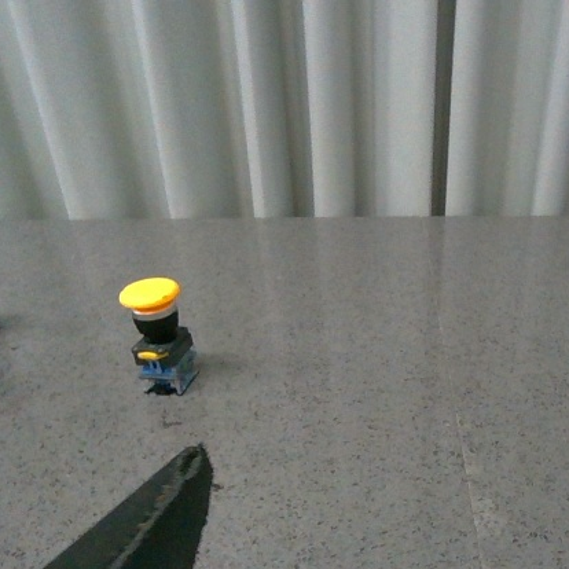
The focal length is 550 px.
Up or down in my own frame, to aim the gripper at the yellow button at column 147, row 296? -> down
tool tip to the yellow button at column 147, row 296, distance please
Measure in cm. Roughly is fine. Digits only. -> 30
